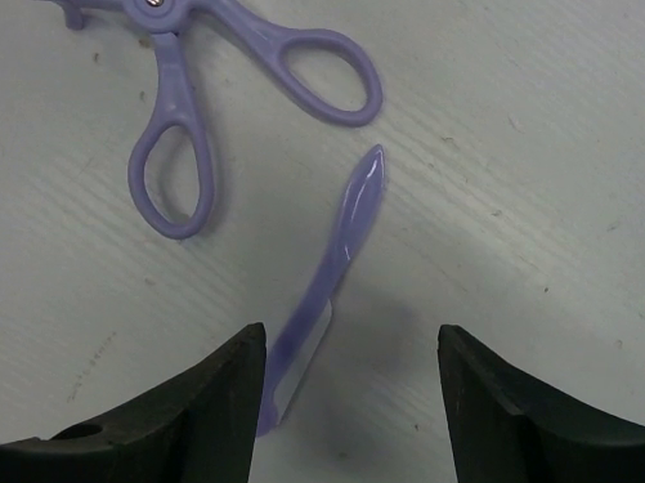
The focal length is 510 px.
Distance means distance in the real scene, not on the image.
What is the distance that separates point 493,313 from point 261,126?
0.099m

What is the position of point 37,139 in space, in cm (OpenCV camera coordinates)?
(-9.0, -3.2, 16.6)

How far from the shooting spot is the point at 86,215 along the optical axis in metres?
0.168

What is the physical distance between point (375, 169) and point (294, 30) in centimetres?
4.9

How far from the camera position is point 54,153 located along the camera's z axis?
16.6cm

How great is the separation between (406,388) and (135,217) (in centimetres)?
10.7

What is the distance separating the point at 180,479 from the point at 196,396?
0.017 m

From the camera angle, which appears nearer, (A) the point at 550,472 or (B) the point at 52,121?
(A) the point at 550,472

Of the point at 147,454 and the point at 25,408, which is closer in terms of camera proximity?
the point at 147,454

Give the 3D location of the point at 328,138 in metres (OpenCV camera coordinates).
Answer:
(0.002, -0.033, 0.165)

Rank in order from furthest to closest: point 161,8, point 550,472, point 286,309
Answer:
point 286,309
point 161,8
point 550,472

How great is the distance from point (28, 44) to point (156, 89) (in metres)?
0.041

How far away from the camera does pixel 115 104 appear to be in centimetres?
16.5

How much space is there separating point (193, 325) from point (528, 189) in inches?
4.75

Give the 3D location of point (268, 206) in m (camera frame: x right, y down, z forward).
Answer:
(-0.017, -0.011, 0.167)

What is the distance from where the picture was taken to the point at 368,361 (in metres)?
0.171

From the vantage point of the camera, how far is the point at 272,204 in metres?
0.167

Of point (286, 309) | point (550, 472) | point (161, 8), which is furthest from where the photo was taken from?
point (286, 309)

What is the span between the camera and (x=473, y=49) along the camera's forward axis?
0.162 meters

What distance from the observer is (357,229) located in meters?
0.166

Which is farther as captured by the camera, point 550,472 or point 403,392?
point 403,392

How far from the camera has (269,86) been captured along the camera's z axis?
0.164 meters

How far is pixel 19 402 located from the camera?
0.174 meters
